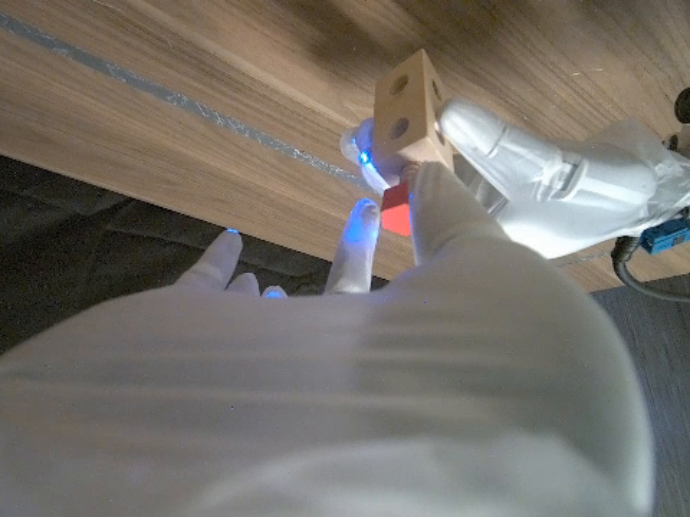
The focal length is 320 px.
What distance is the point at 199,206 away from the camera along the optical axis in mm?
535

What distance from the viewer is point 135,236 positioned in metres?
0.51

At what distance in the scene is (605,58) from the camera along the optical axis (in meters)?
0.32

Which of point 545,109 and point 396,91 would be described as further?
point 545,109

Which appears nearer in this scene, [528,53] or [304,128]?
[528,53]

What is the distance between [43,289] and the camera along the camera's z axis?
0.42 meters

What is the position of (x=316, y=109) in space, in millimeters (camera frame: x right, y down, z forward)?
(-33, -153, 361)

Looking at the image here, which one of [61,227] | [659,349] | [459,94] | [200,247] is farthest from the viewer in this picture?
[659,349]

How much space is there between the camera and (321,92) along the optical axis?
13.43 inches

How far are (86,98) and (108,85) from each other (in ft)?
0.13

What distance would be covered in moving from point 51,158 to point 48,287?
0.571ft

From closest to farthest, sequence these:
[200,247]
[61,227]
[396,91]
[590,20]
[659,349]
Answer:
1. [396,91]
2. [590,20]
3. [61,227]
4. [200,247]
5. [659,349]

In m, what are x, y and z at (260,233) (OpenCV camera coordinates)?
(-0.169, -0.046, 0.620)

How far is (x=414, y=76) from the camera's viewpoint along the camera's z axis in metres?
0.18

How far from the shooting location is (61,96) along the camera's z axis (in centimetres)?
33.4

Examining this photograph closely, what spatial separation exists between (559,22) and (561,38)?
15mm

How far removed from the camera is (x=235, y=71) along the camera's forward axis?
1.040ft

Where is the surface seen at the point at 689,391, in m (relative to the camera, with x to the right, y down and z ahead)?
(1.489, 0.542, 1.564)

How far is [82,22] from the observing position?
27.0cm

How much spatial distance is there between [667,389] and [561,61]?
76.36 inches

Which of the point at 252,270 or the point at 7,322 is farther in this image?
the point at 252,270

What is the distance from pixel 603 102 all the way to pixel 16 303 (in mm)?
747

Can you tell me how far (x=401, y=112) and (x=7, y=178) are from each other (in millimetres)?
573
